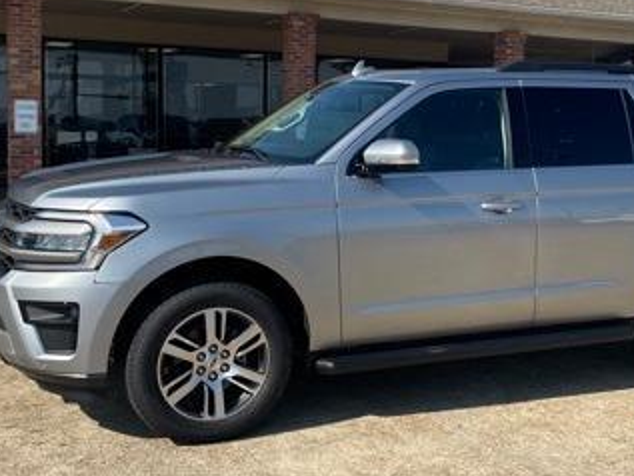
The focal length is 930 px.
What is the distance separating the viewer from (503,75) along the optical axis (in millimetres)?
5287

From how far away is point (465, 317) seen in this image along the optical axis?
501cm

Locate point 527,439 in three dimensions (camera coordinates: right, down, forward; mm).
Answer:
(1047, 999, 4617)

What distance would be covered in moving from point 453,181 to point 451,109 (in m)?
0.44

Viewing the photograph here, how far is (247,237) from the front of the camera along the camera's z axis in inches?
178

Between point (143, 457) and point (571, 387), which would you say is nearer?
point (143, 457)

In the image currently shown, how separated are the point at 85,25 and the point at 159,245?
13415 millimetres

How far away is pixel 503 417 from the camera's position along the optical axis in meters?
4.96

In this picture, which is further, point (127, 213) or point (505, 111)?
point (505, 111)

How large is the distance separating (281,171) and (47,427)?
1.74 metres

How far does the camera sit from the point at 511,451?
446cm

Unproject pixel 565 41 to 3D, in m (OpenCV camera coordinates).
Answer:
(4.63, -3.68, 16.94)

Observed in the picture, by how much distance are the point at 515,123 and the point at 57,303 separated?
8.63 feet

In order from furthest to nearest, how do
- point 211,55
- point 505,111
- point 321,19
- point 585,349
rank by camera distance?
1. point 211,55
2. point 321,19
3. point 585,349
4. point 505,111

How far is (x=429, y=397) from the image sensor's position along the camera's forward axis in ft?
17.5

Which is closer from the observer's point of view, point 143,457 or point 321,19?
point 143,457

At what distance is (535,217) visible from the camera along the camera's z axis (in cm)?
510

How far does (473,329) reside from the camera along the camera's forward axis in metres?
5.07

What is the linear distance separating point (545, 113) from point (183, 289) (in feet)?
7.56

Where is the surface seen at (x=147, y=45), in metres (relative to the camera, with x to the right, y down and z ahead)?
(-3.13, -3.59, 17.46)

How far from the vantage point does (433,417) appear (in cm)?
497

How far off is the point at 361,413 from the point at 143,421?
115cm

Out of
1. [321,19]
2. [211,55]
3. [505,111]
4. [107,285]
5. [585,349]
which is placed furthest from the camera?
[211,55]
